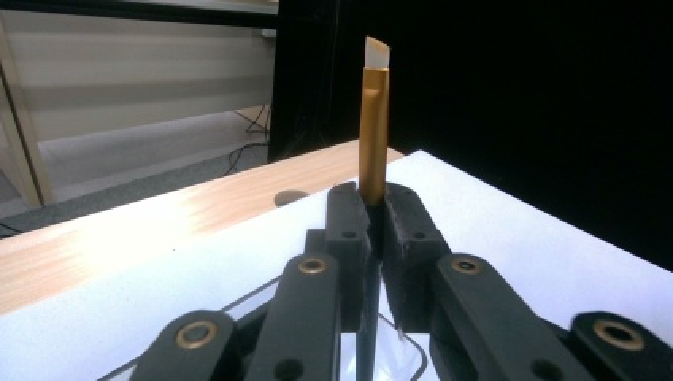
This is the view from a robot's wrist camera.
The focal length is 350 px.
Q1. What's the distance from my viewpoint to the gold-handled brush at (375, 126)?
A: 54.2 centimetres B: 16.9 centimetres C: 30.3 centimetres D: 9.4 centimetres
A1. D

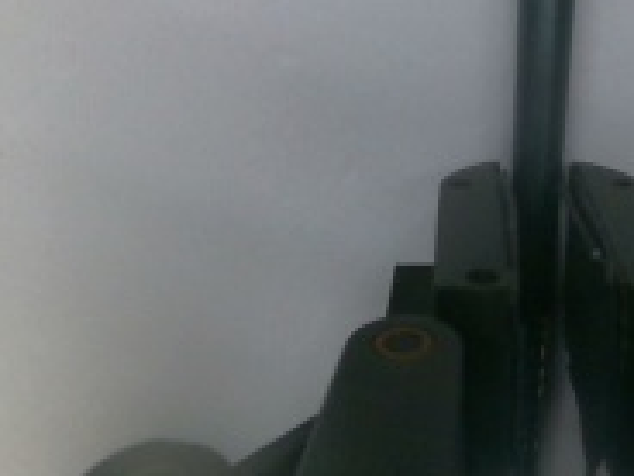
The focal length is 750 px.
Q2. What's the distance from my viewpoint to point (325, 136)?
A: 11.1 centimetres B: 6.5 centimetres C: 19.0 centimetres D: 3.8 centimetres
A2. A

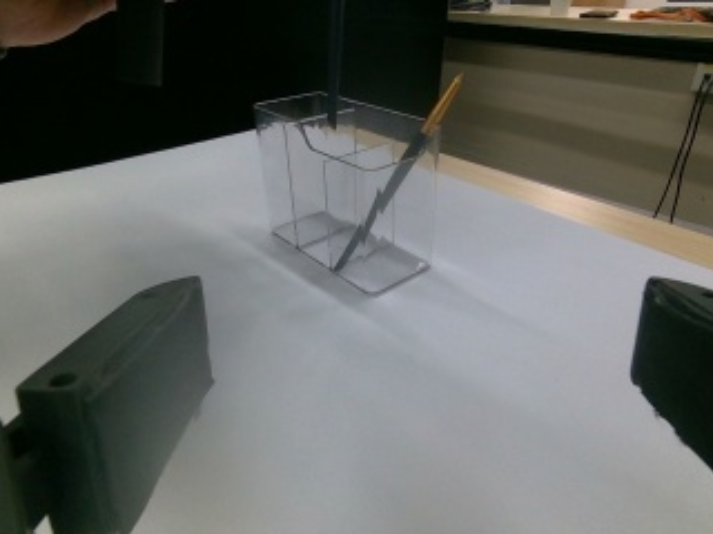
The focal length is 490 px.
Q3. What's the distance from my viewpoint to point (437, 312)?
A: 29.5 centimetres B: 44.2 centimetres
A3. A

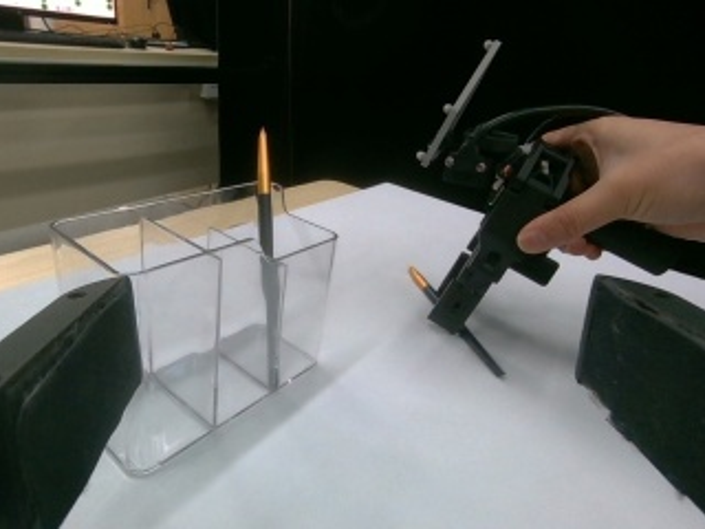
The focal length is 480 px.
Q4. What's the distance from my viewpoint to the standing brush at (267, 221)?
A: 18.6 centimetres B: 27.0 centimetres C: 39.1 centimetres
A4. B

